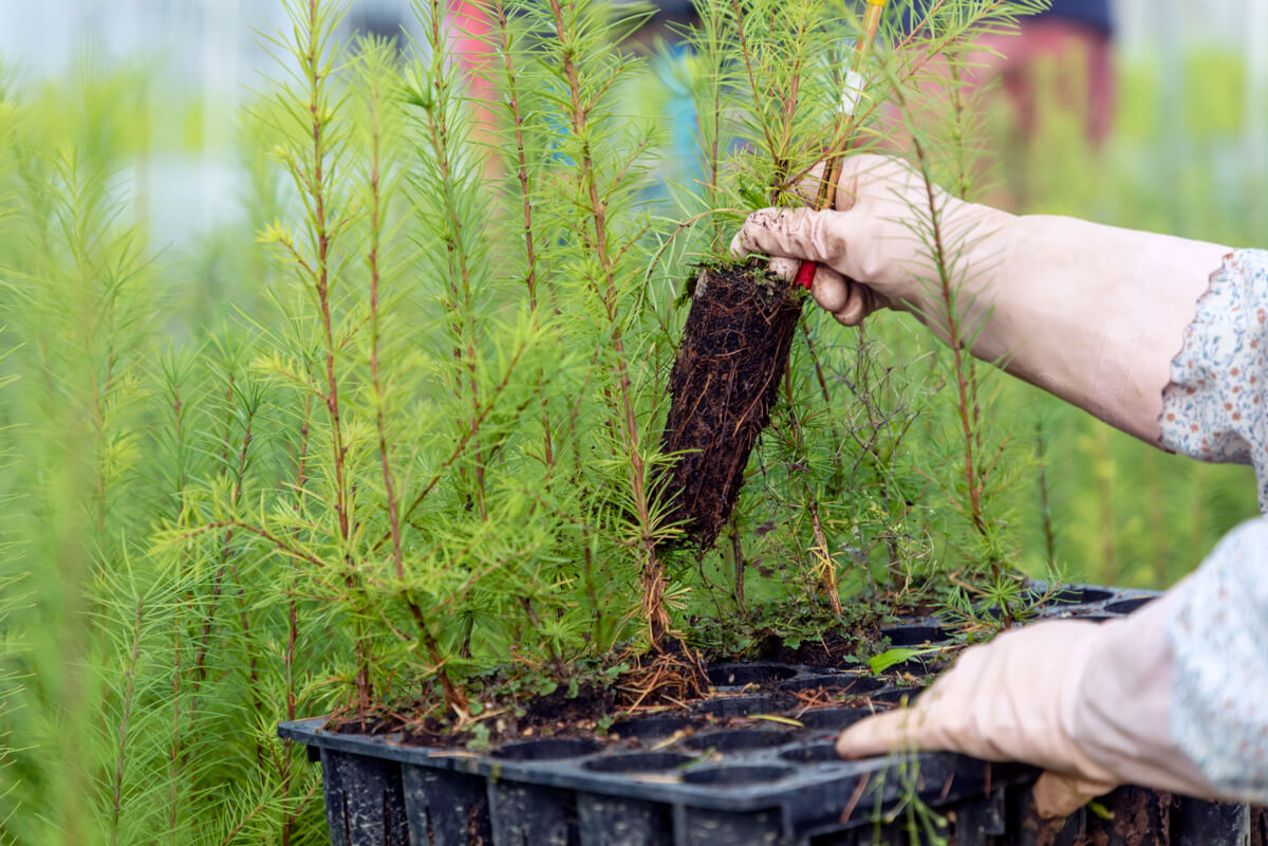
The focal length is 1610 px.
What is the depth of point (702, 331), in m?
0.57
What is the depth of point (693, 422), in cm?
56.4
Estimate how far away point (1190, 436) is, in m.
0.55
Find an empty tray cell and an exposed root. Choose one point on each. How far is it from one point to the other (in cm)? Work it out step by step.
Empty tray cell: pixel (638, 762), depth ≈ 48.9 cm
Exposed root: pixel (725, 389), depth ≈ 56.1 cm
Offset in the image plane ≈ 11.9 cm
Depth offset = 56.1 − 48.9 = 7.2 cm
Total distance = √(offset in the image plane² + depth offset²) = √(11.9² + 7.2²) = 13.9 cm
